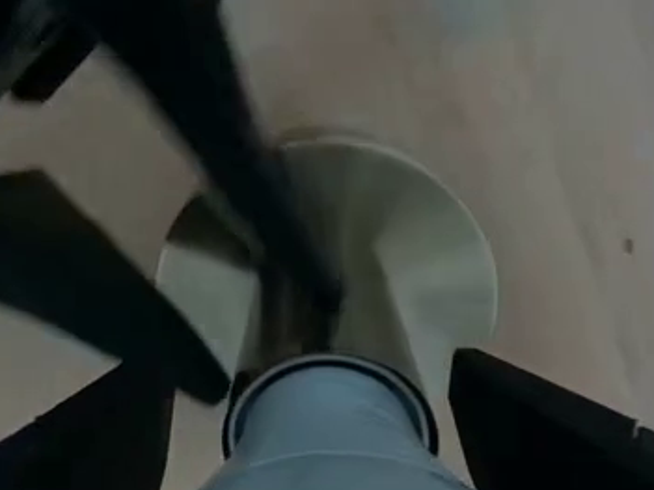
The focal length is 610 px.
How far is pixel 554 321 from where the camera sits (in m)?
0.245

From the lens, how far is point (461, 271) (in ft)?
0.744

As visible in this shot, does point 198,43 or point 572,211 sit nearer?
point 198,43

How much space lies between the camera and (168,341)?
0.126m

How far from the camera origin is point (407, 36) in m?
0.246

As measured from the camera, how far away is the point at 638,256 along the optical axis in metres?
0.248

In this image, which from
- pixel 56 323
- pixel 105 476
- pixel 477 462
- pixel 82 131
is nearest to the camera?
pixel 105 476

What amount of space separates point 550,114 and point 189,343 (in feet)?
0.593

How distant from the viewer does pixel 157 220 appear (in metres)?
0.238

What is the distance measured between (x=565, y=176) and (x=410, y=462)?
19.9 cm

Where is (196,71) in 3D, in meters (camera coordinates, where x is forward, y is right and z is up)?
(0.110, -0.024, 0.032)

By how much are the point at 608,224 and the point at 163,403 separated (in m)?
0.208

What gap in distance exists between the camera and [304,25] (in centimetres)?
24.4

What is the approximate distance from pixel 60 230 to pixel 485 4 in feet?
0.632

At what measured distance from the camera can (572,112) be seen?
9.77 inches

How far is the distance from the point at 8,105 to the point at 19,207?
0.141 m

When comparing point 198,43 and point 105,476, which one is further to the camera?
point 198,43

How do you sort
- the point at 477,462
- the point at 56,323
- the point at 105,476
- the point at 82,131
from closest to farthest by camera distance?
the point at 105,476 → the point at 477,462 → the point at 56,323 → the point at 82,131

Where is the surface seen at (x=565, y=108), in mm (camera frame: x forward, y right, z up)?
(248, 91, 53)

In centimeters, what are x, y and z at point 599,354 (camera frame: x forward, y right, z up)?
(24.6, 10.4, -4.3)

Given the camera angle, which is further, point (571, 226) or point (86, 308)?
point (571, 226)

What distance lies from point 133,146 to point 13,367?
0.103 metres

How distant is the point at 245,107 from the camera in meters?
0.116
